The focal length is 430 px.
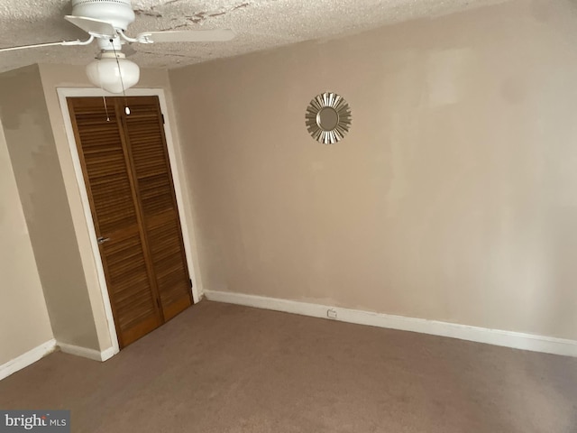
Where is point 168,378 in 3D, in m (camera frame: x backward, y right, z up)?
(-3.01, -0.85, -1.15)

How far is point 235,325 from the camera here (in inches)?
145

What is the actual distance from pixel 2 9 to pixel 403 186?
2.48m

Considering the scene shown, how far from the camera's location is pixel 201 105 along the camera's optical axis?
375cm

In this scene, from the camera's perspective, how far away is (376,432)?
7.68 feet

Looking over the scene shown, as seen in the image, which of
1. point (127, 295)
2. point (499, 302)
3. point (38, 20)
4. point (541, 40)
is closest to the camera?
point (38, 20)

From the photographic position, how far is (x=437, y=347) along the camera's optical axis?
120 inches

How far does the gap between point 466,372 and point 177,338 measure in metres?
2.22

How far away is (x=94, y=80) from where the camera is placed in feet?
5.73

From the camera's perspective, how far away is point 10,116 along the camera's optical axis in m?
3.05

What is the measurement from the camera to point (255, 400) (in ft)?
8.87

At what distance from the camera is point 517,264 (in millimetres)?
2848

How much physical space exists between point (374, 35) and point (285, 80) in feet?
2.47

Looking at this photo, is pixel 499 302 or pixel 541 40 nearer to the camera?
pixel 541 40

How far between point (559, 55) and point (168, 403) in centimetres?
320

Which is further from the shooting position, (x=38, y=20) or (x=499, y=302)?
(x=499, y=302)

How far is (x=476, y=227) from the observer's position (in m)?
2.91

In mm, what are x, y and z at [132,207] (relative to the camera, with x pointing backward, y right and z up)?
(-3494, -1284, 78)

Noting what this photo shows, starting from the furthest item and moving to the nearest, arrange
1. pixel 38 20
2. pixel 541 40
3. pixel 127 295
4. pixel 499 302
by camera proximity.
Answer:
pixel 127 295
pixel 499 302
pixel 541 40
pixel 38 20

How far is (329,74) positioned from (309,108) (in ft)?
0.95

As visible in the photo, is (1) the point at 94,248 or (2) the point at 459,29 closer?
(2) the point at 459,29

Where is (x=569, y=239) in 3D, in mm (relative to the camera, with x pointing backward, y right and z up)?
(-2676, 1765, -145)

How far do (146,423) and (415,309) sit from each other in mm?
2032
